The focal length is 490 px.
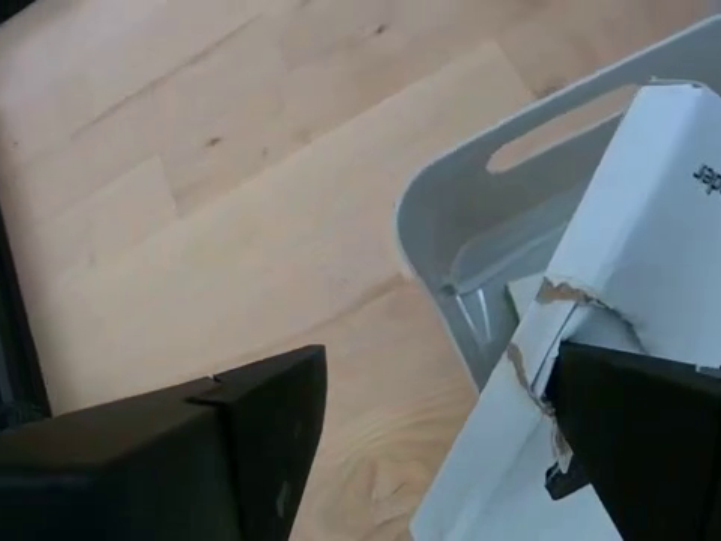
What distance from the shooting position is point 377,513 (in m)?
0.22

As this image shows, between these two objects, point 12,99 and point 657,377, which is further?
point 12,99

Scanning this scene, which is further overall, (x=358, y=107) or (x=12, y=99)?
(x=12, y=99)

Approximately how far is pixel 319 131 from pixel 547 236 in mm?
132

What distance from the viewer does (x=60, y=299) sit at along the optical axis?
0.971 ft

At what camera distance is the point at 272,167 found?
271 mm

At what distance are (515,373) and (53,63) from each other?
1.203 feet

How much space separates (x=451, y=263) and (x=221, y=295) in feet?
0.41

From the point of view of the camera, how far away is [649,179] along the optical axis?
0.310 ft

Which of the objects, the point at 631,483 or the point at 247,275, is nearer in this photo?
the point at 631,483

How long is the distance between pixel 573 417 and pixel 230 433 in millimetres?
65

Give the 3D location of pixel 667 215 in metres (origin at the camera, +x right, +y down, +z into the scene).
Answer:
(0.064, -0.011, 0.097)

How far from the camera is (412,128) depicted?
0.25 m

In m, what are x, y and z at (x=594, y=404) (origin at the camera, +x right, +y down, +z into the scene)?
(0.042, 0.024, 0.085)

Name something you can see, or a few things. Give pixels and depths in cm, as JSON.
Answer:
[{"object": "white cardboard box", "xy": [697, 257], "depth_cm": 10.1}]

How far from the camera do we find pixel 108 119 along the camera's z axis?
31.1 centimetres

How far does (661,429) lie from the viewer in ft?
0.23

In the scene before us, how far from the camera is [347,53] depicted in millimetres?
270
